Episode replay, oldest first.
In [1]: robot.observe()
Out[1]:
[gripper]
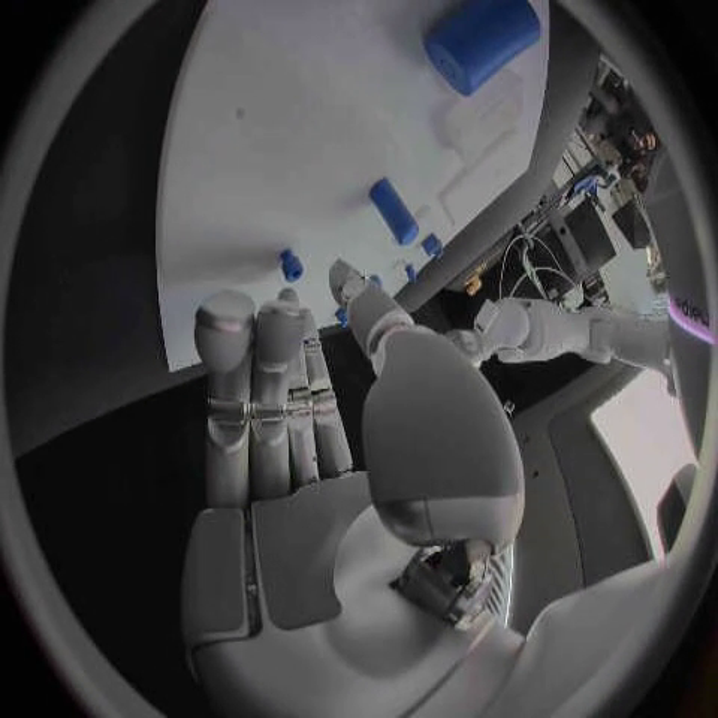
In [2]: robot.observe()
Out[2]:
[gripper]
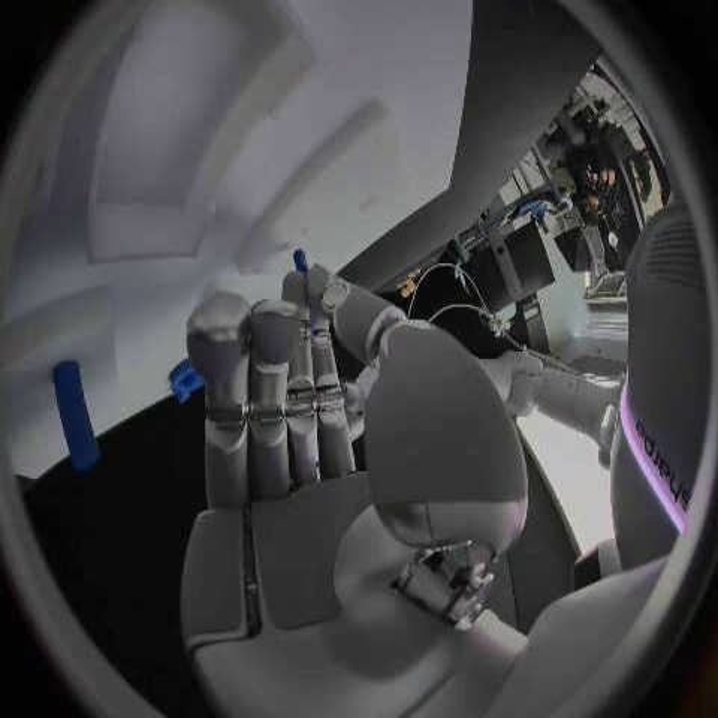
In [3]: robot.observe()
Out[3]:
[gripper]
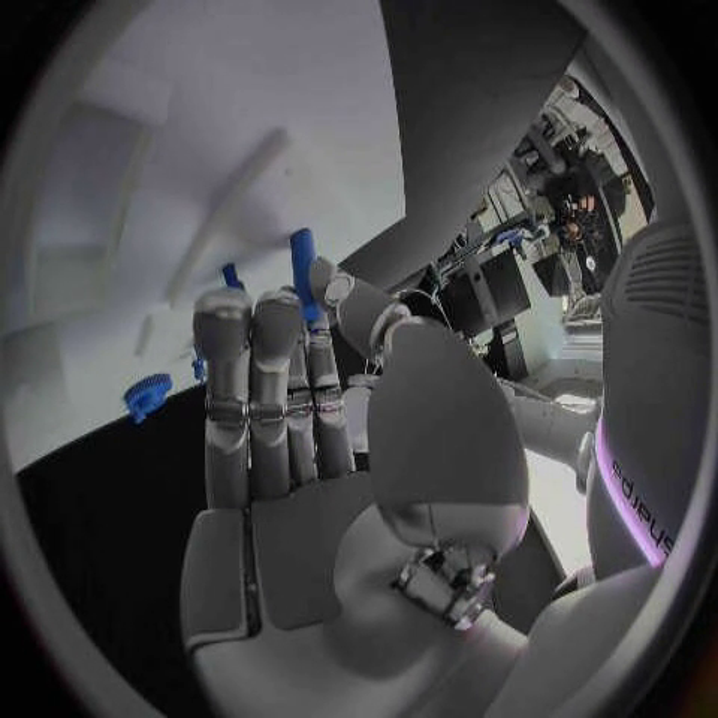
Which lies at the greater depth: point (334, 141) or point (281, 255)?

point (281, 255)

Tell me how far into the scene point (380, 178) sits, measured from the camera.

~11.5 cm

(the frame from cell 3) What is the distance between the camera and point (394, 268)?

~38.6 cm

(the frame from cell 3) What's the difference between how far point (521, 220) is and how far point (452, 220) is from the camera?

~41.7 cm

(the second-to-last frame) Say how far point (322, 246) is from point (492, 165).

~21.2 cm

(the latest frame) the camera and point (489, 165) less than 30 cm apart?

yes

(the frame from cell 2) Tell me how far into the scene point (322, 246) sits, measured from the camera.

~15.8 cm

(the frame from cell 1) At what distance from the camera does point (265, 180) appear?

~8.1 cm

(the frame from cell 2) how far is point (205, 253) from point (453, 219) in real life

~38.3 cm

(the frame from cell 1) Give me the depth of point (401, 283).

~37.9 cm

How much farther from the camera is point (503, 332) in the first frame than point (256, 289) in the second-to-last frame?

17.2 cm

